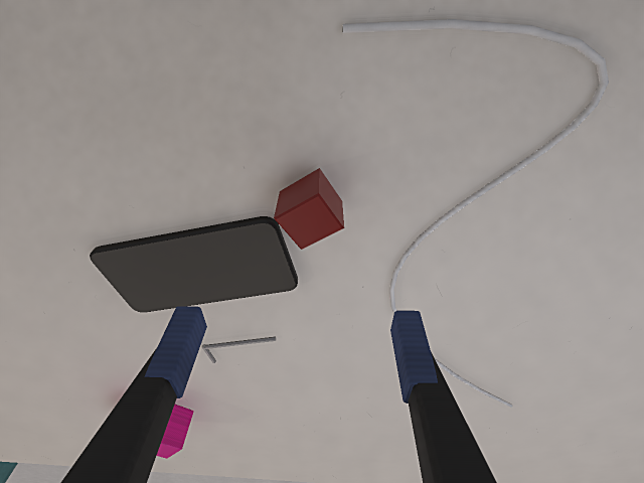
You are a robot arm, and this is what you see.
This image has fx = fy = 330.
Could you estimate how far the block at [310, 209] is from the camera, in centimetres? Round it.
20 centimetres
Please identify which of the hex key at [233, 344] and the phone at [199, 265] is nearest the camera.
the phone
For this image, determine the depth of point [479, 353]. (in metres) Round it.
0.36 metres
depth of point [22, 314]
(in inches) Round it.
13 inches
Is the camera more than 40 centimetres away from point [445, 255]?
no
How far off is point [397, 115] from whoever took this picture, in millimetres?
205 millimetres
